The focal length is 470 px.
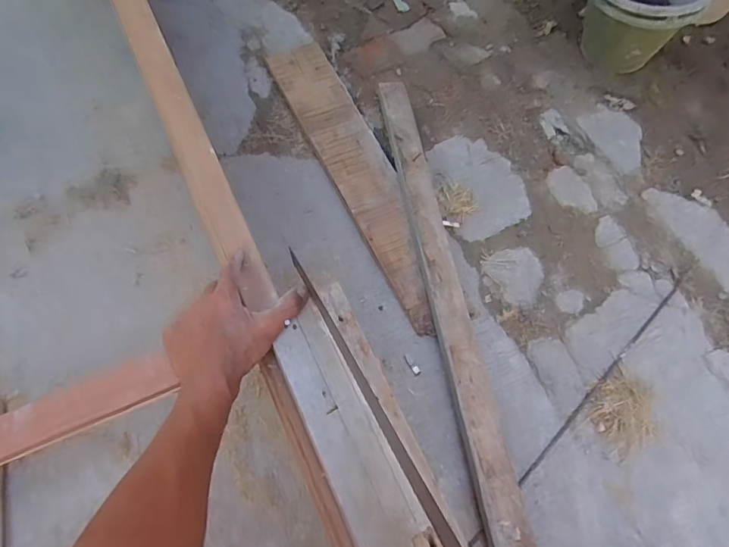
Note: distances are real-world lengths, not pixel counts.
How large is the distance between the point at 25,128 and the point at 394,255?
743 mm

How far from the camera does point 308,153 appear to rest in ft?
3.09

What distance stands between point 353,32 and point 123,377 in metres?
0.91

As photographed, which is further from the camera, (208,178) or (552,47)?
(552,47)

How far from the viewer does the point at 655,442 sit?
73.4cm

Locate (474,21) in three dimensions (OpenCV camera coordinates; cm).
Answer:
(25.4, -58.4, 109.5)

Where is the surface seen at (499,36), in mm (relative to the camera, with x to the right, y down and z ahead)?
(310, -546, 1091)

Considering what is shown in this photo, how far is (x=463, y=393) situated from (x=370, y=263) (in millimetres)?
270

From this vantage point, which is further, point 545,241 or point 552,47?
point 552,47

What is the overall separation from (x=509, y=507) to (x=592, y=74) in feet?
3.03

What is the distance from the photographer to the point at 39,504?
65.5cm

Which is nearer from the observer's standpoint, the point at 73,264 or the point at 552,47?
the point at 73,264

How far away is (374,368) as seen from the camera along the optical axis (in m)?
0.51

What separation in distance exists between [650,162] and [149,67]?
96.2 cm

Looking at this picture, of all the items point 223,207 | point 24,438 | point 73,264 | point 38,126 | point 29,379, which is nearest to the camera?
point 24,438

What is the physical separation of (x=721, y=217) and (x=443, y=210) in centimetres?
56.0

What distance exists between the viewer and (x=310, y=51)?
1006 millimetres

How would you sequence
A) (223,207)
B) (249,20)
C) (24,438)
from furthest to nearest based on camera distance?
(249,20) → (223,207) → (24,438)

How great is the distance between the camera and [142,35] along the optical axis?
28.79 inches

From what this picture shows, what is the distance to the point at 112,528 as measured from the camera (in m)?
0.26

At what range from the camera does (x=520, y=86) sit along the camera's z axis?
103.1cm

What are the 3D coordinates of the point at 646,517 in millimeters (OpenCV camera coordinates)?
(415, 360, 696)

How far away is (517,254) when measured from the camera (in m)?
0.88
